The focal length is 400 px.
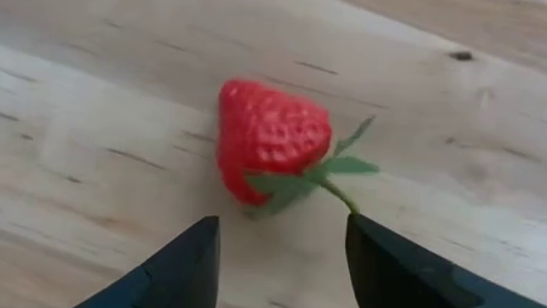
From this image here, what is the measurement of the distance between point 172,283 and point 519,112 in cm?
12.2

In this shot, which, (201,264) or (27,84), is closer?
(201,264)

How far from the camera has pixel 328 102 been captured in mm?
127

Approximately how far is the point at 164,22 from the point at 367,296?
9.6cm

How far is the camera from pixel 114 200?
0.413 ft

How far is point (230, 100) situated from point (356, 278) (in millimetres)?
58

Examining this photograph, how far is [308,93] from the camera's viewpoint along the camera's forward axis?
126mm

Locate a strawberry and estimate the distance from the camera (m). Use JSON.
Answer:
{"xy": [274, 143], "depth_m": 0.105}

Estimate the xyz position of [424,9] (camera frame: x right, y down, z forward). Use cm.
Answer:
(4.7, -4.5, 12.5)

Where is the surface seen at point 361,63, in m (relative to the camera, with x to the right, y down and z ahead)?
(0.027, -0.028, 0.126)

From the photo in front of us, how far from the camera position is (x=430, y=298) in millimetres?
65

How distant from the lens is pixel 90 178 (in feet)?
0.409

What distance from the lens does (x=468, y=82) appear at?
0.129m

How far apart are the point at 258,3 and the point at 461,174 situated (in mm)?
86

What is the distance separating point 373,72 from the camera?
0.416 ft

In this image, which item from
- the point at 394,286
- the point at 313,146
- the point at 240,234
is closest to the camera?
the point at 394,286

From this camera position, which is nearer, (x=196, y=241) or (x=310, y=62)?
(x=196, y=241)

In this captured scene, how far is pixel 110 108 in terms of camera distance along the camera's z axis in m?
0.122
